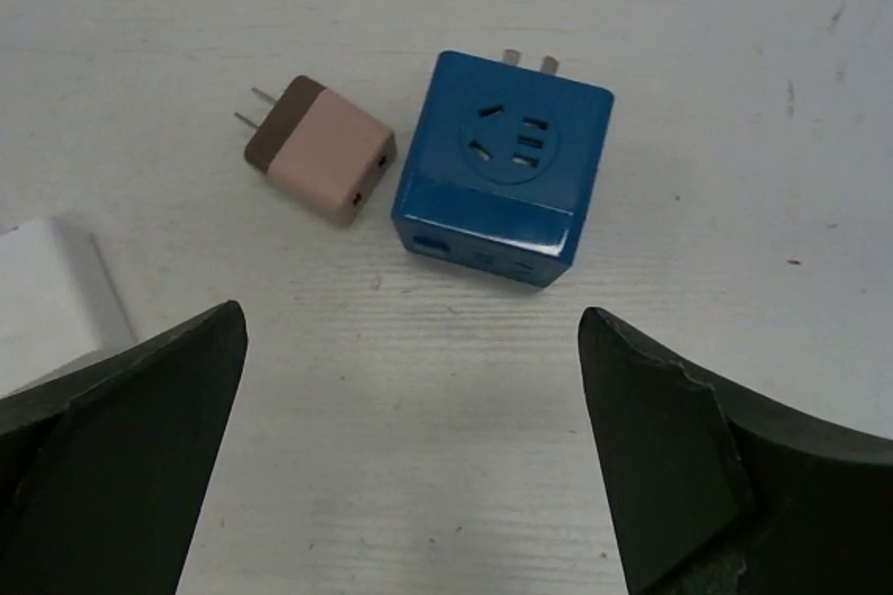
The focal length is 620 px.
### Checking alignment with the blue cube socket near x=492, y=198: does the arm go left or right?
The blue cube socket near x=492, y=198? right.

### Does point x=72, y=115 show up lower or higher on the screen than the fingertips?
Point x=72, y=115 is higher in the frame.

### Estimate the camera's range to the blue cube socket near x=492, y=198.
It's 0.189 m away.

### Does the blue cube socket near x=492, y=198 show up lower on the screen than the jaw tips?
No.

